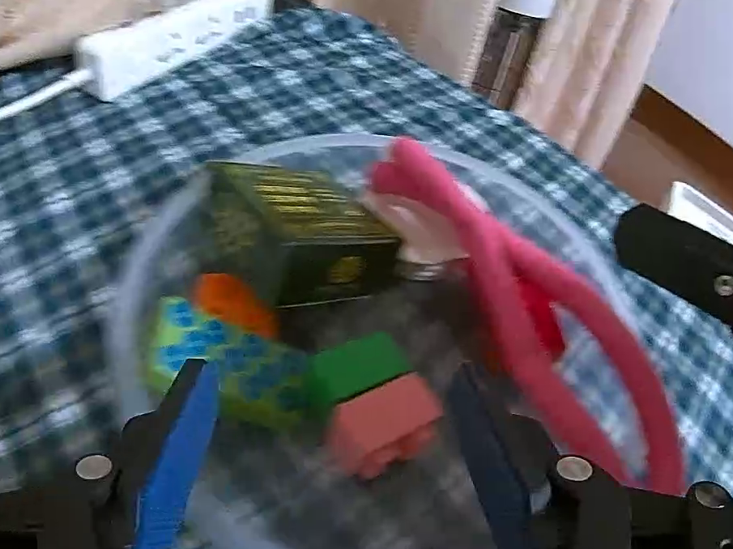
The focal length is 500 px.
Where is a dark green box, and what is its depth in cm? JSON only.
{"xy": [290, 233], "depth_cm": 17.9}
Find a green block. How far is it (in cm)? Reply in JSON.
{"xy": [353, 368], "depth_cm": 16.9}
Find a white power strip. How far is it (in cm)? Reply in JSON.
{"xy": [124, 57], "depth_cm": 31.6}
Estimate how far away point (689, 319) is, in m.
0.25
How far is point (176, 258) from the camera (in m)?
0.21
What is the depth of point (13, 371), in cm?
18.0
